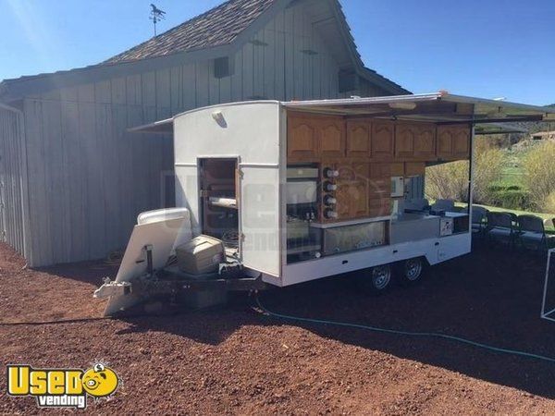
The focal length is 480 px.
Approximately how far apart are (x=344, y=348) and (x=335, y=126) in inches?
107

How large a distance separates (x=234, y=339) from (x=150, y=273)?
151cm

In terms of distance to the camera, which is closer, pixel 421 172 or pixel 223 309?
pixel 223 309

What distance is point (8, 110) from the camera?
28.0 ft

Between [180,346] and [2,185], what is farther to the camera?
[2,185]

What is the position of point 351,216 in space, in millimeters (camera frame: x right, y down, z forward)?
(958, 114, 6273)

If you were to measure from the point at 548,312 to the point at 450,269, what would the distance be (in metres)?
2.22

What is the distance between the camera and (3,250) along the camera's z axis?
942 cm

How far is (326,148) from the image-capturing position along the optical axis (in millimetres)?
5938

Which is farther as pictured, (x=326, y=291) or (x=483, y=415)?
(x=326, y=291)

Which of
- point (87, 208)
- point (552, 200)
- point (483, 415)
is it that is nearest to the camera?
point (483, 415)

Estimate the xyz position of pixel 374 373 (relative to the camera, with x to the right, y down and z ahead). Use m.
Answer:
(0.86, 1.48, 4.31)

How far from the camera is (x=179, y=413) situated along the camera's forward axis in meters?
3.63

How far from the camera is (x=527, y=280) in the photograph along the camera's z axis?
7289 mm

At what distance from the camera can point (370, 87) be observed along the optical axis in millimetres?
12516

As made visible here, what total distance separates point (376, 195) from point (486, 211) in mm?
4673

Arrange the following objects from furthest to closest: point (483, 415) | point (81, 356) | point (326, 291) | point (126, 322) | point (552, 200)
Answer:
1. point (552, 200)
2. point (326, 291)
3. point (126, 322)
4. point (81, 356)
5. point (483, 415)

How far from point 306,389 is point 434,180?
15.3 m

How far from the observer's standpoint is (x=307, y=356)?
466 cm

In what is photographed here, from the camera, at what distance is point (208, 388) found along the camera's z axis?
4.00 m

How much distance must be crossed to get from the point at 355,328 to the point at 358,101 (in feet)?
8.11

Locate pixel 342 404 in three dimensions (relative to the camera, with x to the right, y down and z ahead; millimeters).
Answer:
(513, 1547, 3793)

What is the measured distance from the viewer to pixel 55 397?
3.91 metres
